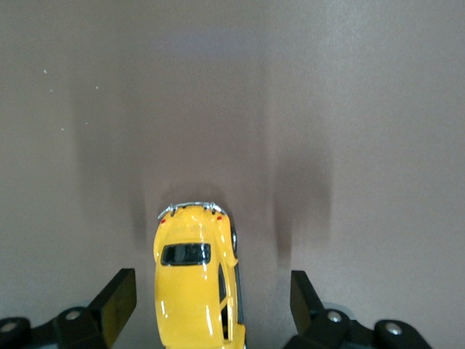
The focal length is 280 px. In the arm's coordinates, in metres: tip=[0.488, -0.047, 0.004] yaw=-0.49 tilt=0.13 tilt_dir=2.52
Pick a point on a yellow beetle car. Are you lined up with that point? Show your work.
Yellow beetle car: at (197, 283)
Going straight down, the gripper lands at: (215, 278)
Error right in the image ≈ -0.004 m
Error up in the image ≈ 0.008 m
Image right, in the arm's axes = (cos(yaw), sin(yaw)) = (cos(-0.49), sin(-0.49)) = (0.882, -0.471)
Image up, in the arm's axes = (-sin(yaw), cos(yaw)) = (0.471, 0.882)
Move = error right × image right + error up × image up = -0.004 × (0.882, -0.471) + 0.008 × (0.471, 0.882) = (0.000, 0.009) m
Goal = tip + move = (0.488, -0.047) + (0.000, 0.009) = (0.488, -0.038) m
Distance to move = √(0.000² + 0.009²) = 0.009 m
Lined up (within 0.02 m)? 0.009 < 0.02, so yes
